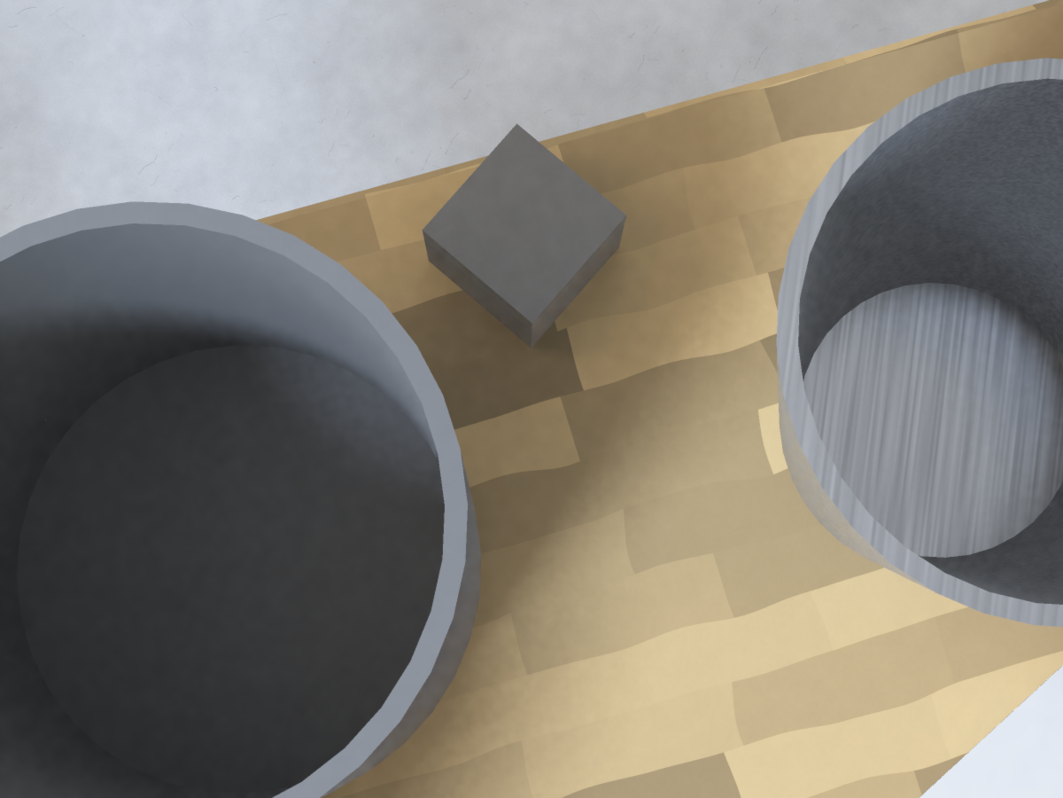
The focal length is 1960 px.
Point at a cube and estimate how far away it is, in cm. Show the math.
Location: (523, 235)
Endpoints: (471, 296), (576, 173)
Size in pixels = √((576 − 471)² + (296 − 173)²) = 162 px
Physical size ≈ 3.0 cm
Distance from the camera = focal length × physical size ÷ size in pixels = 1960 × 3.0 ÷ 162 = 36.3 cm
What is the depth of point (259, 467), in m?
0.35
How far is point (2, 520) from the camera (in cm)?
33.6
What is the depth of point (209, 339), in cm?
34.6
